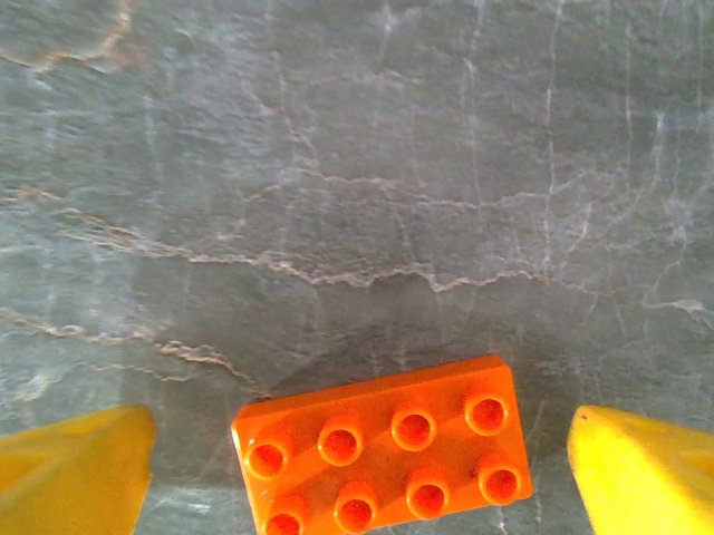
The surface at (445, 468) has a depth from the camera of 10 cm.
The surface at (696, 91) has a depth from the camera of 10 cm.
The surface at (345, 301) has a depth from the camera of 10 cm.
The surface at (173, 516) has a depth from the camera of 11 cm.
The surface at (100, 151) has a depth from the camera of 10 cm.
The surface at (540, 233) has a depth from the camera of 10 cm.
